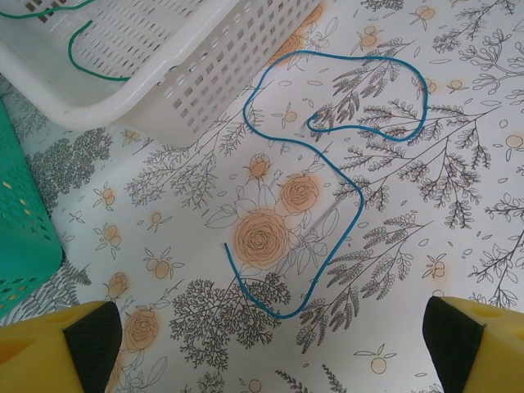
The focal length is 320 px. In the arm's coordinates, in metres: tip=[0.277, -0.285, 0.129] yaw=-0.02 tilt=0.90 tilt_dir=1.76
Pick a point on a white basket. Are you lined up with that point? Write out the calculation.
White basket: at (205, 74)
Spot straight below the gripper: (318, 325)
Gap right in the image ≈ -0.053 m
Gap up in the image ≈ 0.150 m
Image right, in the arm's axes = (cos(yaw), sin(yaw)) = (cos(-0.02), sin(-0.02)) = (1.000, -0.020)
Image up, in the arm's axes = (-sin(yaw), cos(yaw)) = (0.020, 1.000)
Move = gap right * image right + gap up * image up = -0.053 * (1.000, -0.020) + 0.150 * (0.020, 1.000) = (-0.050, 0.151) m
Goal = tip + move = (0.277, -0.285) + (-0.050, 0.151) = (0.227, -0.134) m
Length of the move = sqrt((-0.050)^2 + 0.151^2) = 0.159 m
Lined up (within 0.02 m)? 0.159 >= 0.02, so no
